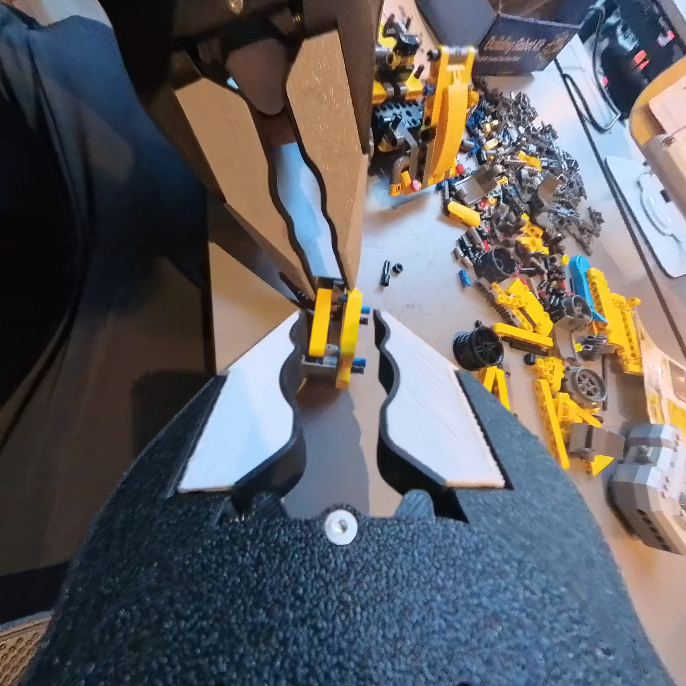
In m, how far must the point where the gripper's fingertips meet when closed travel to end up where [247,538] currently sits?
0.115

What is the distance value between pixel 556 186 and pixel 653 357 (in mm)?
236

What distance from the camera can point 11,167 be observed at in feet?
0.565

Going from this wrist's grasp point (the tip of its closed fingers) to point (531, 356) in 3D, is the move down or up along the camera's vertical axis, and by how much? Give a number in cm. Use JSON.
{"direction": "down", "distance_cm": 2.6}

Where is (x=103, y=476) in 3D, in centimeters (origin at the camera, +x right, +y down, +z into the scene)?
(-15.4, 8.6, 18.6)

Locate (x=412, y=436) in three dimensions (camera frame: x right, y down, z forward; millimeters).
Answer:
(18, 24, 74)

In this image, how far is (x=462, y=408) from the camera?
0.082m

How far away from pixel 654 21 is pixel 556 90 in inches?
71.99

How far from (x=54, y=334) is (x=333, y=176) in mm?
210

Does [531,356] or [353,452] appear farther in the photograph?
[531,356]

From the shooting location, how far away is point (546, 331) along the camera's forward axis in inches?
10.38

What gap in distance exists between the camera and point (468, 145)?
0.997ft

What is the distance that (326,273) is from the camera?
193mm

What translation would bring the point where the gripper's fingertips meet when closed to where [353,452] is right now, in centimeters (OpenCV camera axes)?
(0.6, 7.8, 1.4)

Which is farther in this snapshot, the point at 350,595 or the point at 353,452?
the point at 353,452

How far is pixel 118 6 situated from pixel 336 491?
218 millimetres

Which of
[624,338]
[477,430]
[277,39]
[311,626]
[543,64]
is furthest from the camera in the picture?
[543,64]

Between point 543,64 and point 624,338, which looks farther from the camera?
point 543,64

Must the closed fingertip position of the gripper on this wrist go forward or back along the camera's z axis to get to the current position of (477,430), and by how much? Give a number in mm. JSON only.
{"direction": "back", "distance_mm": 78}

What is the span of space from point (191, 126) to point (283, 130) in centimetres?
5.9

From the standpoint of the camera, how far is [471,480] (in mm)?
64

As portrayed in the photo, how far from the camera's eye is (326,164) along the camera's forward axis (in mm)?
125

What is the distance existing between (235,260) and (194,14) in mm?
97

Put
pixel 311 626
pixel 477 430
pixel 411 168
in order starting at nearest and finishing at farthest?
pixel 311 626, pixel 477 430, pixel 411 168

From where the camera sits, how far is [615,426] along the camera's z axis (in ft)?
0.913

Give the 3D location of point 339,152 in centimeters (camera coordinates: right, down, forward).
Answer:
(-0.2, -8.2, 12.3)

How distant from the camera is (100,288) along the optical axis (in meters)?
0.212
